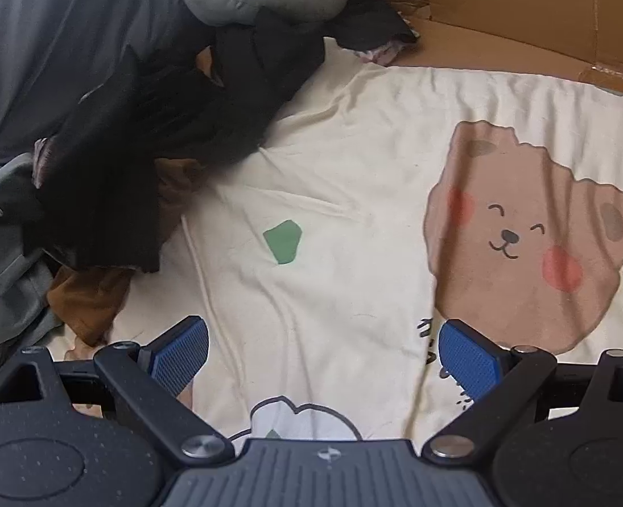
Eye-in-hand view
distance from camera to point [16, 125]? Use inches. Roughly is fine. 21
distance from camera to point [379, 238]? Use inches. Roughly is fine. 15
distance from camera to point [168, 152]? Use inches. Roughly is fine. 20
